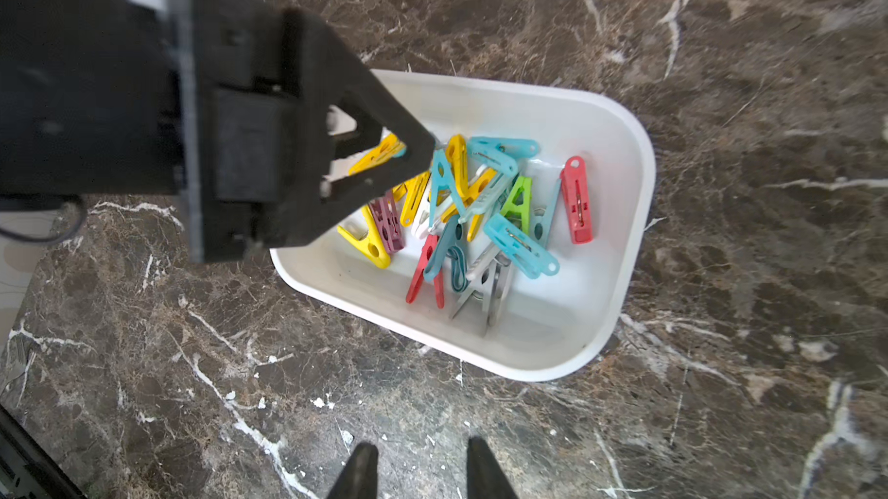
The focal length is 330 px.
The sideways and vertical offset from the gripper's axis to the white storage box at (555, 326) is 10 centimeters right and 5 centimeters down.
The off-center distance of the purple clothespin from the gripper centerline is 3 centimeters left.
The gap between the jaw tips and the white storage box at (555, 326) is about 17 centimeters.
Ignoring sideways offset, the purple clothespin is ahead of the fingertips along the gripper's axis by 20 centimeters.
